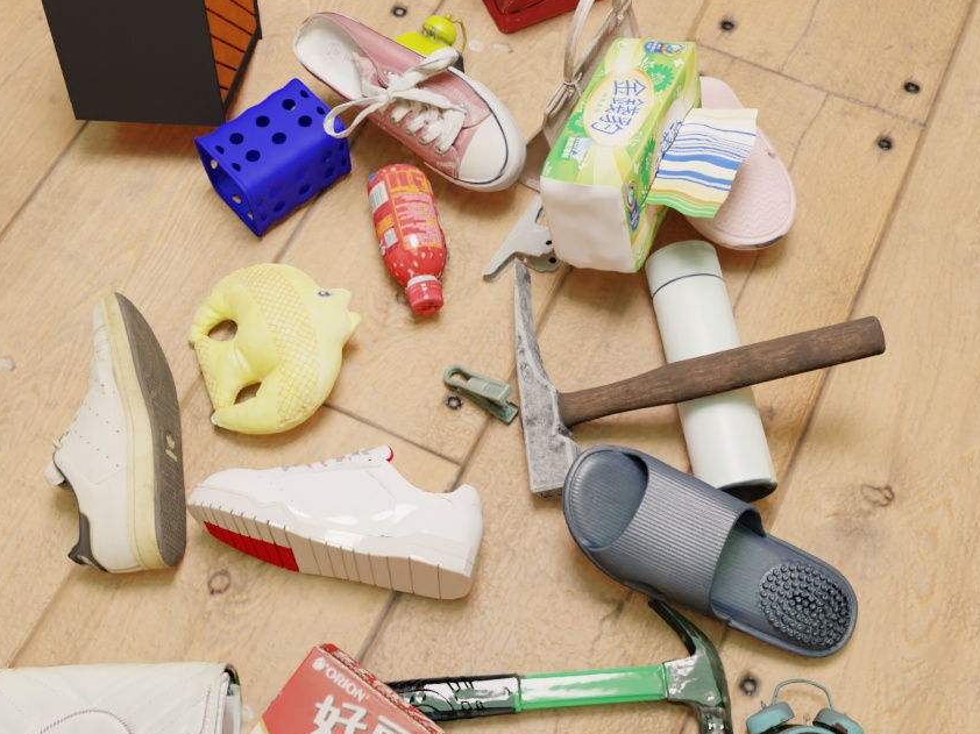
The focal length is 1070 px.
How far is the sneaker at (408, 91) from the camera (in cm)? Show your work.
Edge pixels: (293, 51), (525, 144)
True size across the line of sight ≈ 22.2 cm
Size in the image = √((525 - 293)² + (144 - 51)²) = 250 px
Depth = focal length × true size / size in the image = 1070 × 22.2 / 250 = 95.0 cm
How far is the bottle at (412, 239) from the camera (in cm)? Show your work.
Edge pixels: (391, 164), (431, 314)
True size across the line of sight ≈ 14.2 cm
Size in the image = √((431 - 391)² + (314 - 164)²) = 155 px
Depth = focal length × true size / size in the image = 1070 × 14.2 / 155 = 98.0 cm
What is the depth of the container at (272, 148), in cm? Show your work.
Edge pixels: (210, 181), (328, 108)
True size across the line of sight ≈ 13.0 cm
Size in the image = √((328 - 210)² + (181 - 108)²) = 139 px
Depth = focal length × true size / size in the image = 1070 × 13.0 / 139 = 100.1 cm
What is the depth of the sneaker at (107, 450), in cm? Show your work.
Edge pixels: (106, 295), (120, 573)
True size across the line of sight ≈ 23.4 cm
Size in the image = √((120 - 106)² + (573 - 295)²) = 278 px
Depth = focal length × true size / size in the image = 1070 × 23.4 / 278 = 90.1 cm
